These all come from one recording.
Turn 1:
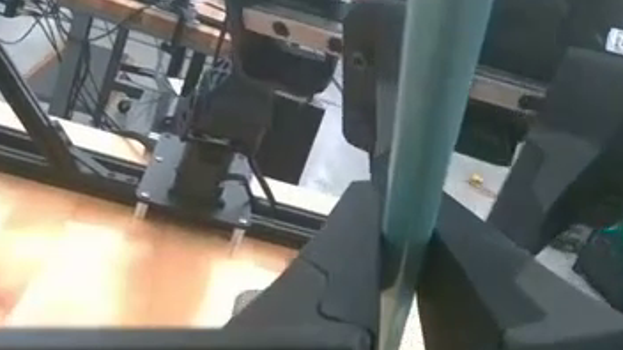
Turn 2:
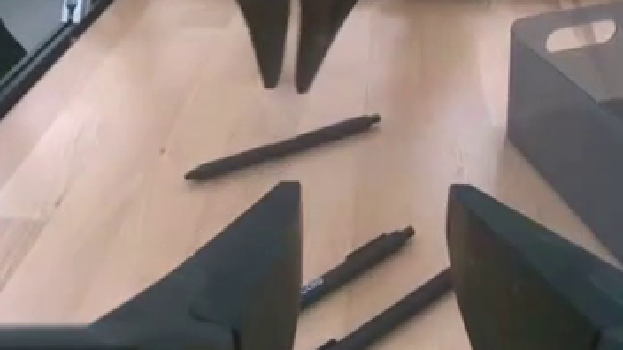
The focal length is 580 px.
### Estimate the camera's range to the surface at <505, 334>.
89 mm.

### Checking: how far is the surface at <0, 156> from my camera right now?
415 mm.

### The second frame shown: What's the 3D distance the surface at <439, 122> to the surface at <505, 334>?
345 mm.

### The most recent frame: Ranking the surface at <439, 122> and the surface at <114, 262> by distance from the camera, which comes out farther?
The surface at <439, 122>.

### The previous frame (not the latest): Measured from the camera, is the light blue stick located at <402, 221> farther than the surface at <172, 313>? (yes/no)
No.

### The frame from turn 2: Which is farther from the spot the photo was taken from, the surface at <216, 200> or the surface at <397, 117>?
The surface at <397, 117>.

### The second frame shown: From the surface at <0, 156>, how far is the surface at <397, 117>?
289 mm.

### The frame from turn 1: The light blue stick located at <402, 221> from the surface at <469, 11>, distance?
36 mm.

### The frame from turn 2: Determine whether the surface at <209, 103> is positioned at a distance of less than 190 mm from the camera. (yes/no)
No.

